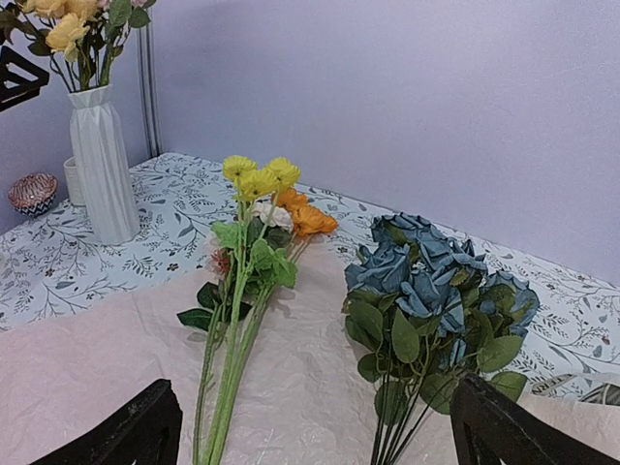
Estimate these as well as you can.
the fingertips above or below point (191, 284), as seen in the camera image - below
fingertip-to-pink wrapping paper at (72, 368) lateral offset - left by 25.2 cm
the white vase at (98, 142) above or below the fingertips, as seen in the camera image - above
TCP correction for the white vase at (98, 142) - left by 28.7 cm, up by 3.8 cm
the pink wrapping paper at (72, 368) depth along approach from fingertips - 11.4 cm
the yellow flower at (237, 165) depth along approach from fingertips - 39.0 cm
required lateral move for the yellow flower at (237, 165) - left
